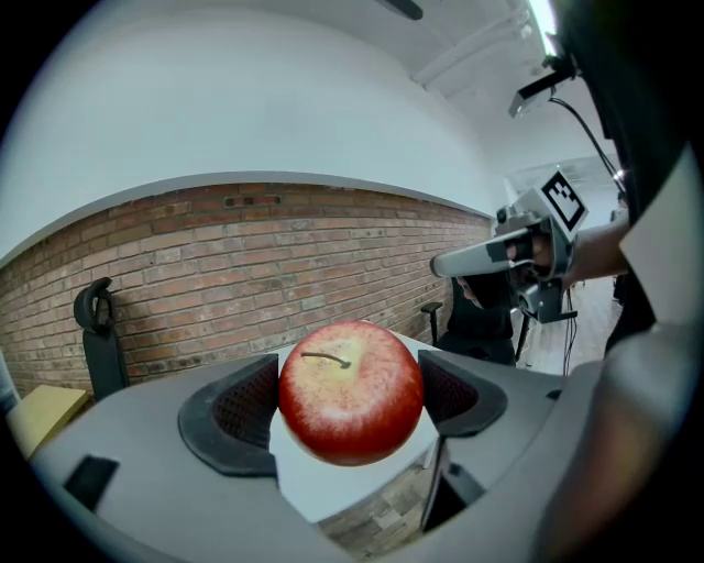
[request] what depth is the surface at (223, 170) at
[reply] 38.6cm.
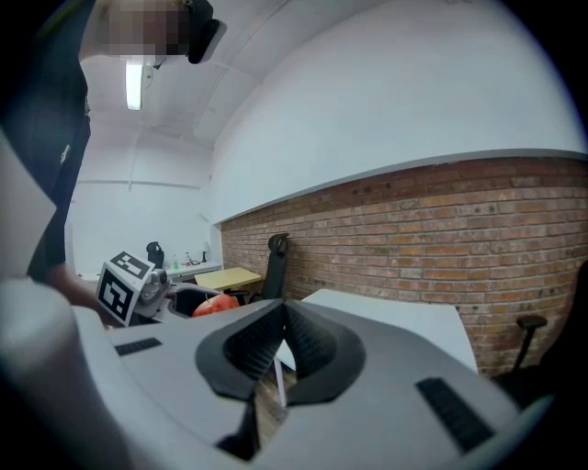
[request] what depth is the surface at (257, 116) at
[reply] 118.6cm.
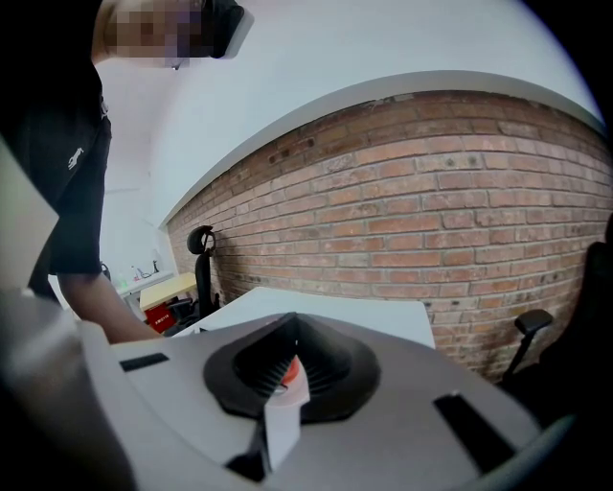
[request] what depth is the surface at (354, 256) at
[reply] 48.9cm.
